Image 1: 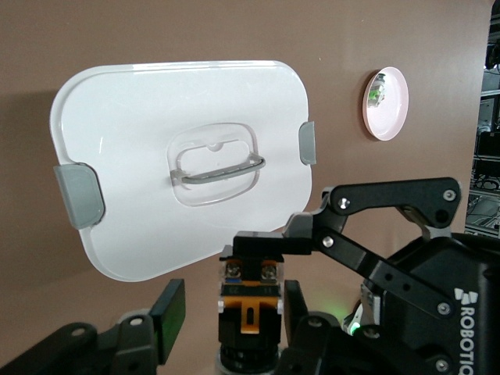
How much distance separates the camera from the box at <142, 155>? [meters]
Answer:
0.323 m, roughly.
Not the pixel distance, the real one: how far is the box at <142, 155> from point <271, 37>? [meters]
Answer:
About 0.384 m apart.
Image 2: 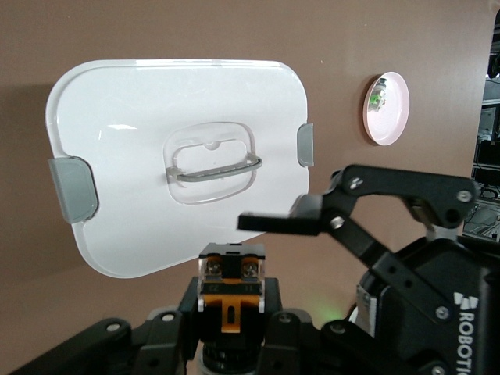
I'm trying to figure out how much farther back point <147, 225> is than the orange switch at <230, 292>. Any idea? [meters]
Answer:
0.212 m, approximately.
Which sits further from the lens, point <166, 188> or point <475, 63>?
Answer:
Point <475, 63>, it's more distant.
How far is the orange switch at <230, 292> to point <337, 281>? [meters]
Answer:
Around 0.768 m, point to point.
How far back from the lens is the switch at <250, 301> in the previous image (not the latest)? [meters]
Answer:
It's about 0.145 m away.
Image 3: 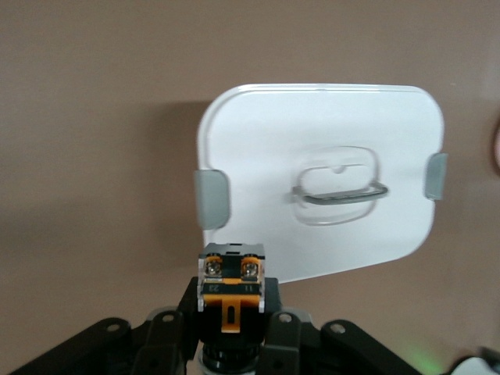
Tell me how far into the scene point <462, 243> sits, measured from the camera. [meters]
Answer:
Looks like 0.690 m.
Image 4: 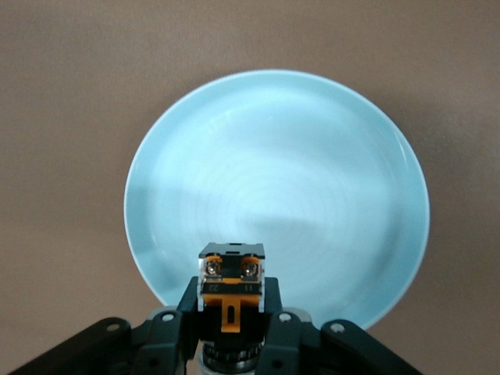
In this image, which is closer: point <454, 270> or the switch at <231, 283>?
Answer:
Closer: the switch at <231, 283>
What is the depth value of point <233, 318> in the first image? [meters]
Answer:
Looks like 0.147 m.
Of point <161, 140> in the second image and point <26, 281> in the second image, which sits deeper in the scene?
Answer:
Point <26, 281> in the second image sits farther back.
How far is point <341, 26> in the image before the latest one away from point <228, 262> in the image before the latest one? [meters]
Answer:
Around 0.494 m, point to point.
